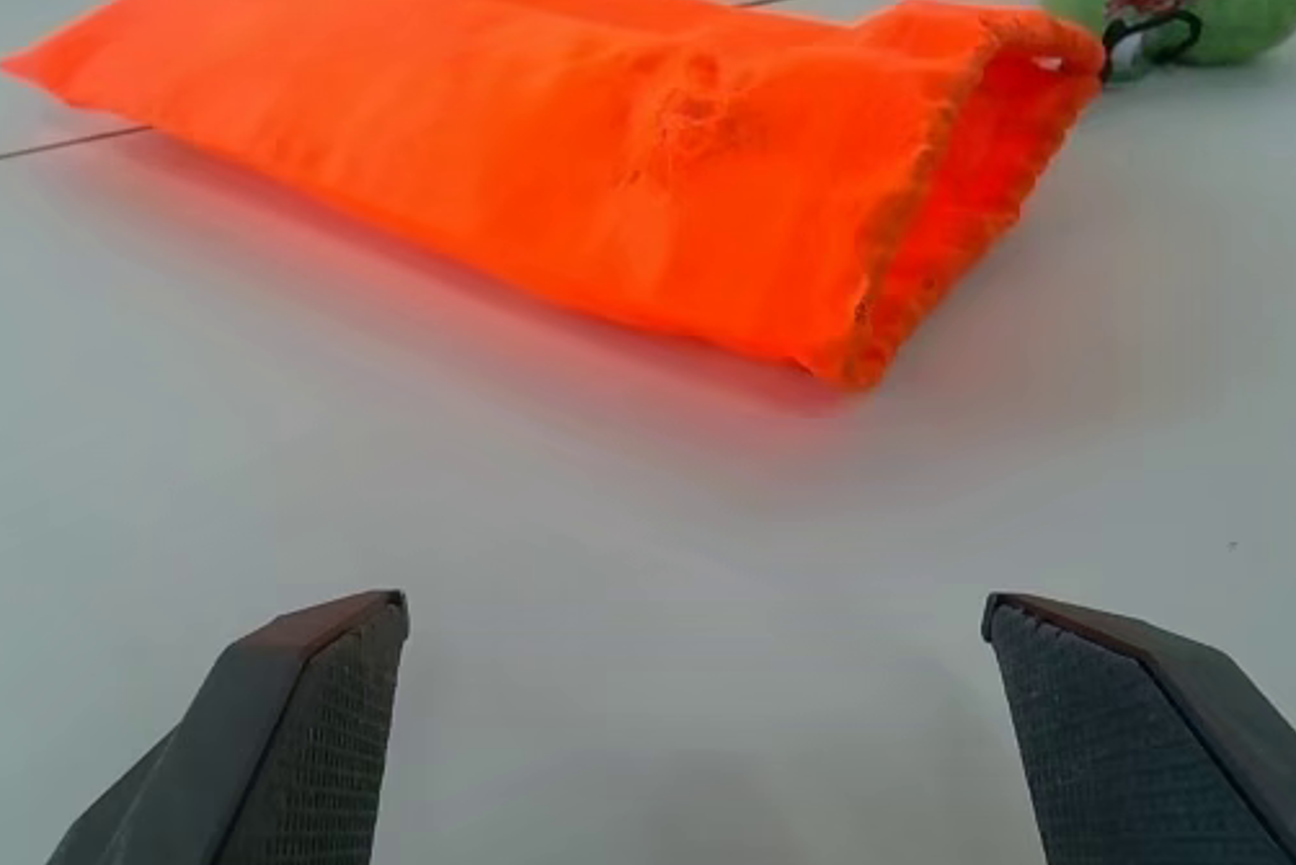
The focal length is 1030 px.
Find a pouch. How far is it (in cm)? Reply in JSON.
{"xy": [607, 132], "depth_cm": 18.4}
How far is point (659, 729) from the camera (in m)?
0.123
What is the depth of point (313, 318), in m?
0.196
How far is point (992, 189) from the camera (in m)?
0.198
